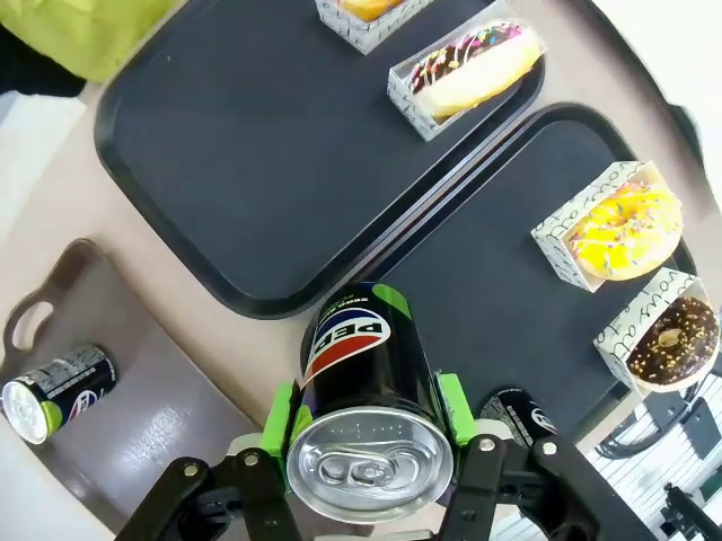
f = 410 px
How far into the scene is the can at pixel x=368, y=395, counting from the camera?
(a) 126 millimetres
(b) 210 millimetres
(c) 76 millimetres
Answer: a
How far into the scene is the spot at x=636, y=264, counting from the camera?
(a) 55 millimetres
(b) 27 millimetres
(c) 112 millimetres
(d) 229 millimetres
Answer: d
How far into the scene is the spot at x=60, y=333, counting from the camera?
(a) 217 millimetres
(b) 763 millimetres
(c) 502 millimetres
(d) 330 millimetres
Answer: d
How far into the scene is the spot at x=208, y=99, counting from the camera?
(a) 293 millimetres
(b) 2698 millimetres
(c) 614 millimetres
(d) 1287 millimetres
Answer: a
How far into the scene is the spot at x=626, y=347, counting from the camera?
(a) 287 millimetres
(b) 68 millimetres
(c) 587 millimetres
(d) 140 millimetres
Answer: a
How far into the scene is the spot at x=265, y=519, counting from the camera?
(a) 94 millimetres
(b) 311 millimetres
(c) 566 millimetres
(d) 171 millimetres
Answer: a
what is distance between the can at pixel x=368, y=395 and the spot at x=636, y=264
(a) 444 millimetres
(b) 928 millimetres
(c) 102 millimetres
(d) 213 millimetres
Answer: d
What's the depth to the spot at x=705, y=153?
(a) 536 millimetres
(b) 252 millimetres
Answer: b
